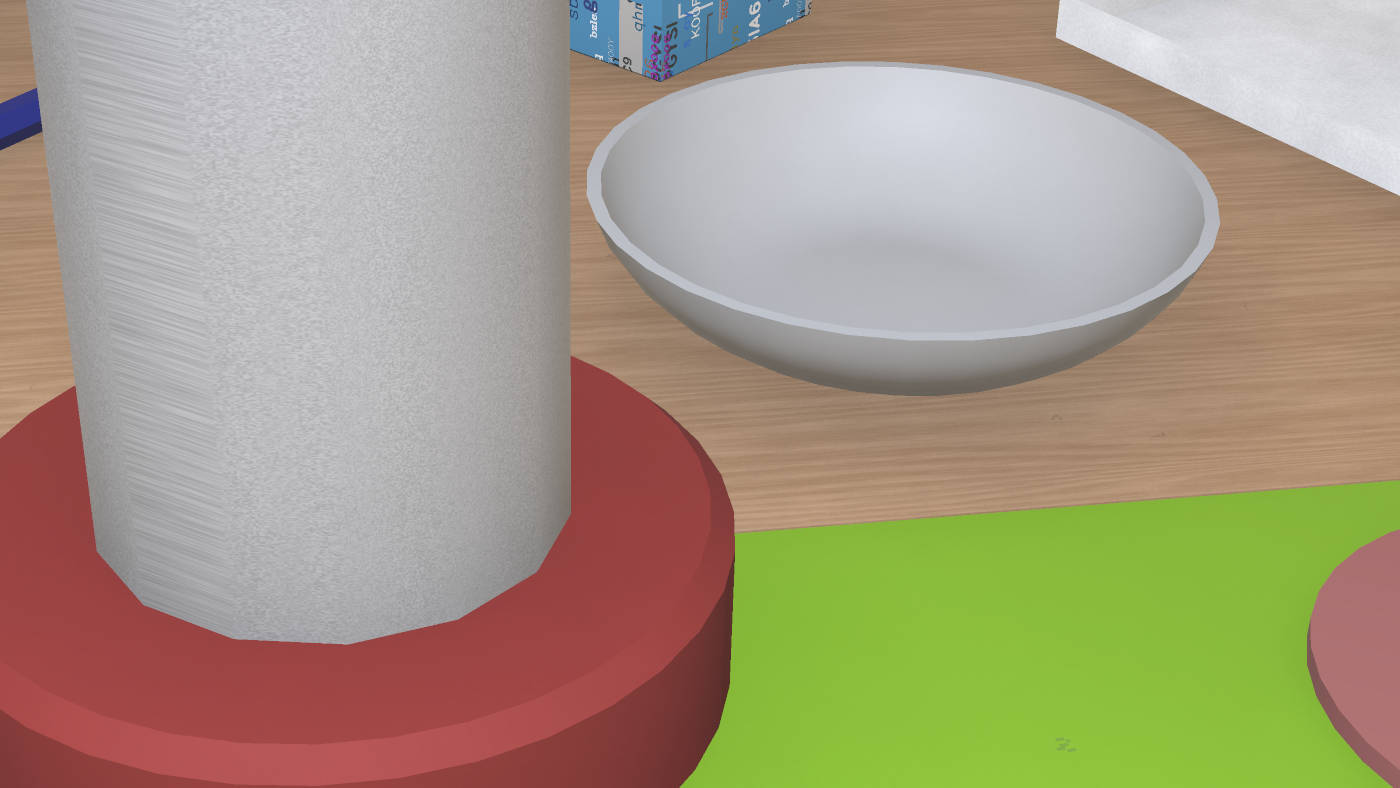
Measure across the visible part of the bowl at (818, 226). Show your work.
Actual span ~ 12.4 cm
Endpoints: (598, 222), (1216, 235)
Span in the image = sqrt((1216 - 598)**2 + (235 - 222)**2) = 618 px
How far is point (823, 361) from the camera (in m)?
0.44
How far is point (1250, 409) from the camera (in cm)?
47.5
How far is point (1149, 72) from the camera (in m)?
0.62
